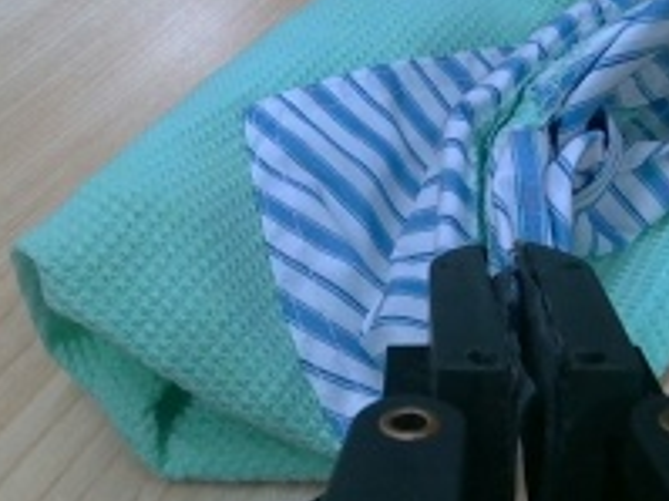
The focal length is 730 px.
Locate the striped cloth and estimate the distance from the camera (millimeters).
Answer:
(455, 183), 152 millimeters

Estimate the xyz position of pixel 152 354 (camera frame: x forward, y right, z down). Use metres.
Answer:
(0.135, -0.032, 0.019)

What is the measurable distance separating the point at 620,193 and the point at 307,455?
0.09 meters

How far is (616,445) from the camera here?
73mm

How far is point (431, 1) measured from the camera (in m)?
0.18

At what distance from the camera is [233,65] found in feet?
0.57

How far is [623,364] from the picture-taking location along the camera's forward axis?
0.236 ft

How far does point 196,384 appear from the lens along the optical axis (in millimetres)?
136

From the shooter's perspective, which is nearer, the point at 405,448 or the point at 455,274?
the point at 405,448

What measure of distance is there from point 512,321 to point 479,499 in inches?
1.06

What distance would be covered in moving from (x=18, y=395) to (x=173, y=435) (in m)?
0.04

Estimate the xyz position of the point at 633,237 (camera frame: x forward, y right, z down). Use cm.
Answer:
(15.4, 6.6, -0.3)

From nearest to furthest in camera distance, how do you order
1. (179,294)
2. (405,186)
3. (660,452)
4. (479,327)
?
(660,452), (479,327), (179,294), (405,186)

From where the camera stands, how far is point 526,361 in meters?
0.09

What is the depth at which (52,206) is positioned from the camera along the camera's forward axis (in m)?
0.19

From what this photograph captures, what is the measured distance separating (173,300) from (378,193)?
0.05 metres

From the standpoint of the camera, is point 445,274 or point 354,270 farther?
point 354,270

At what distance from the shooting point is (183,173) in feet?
0.49
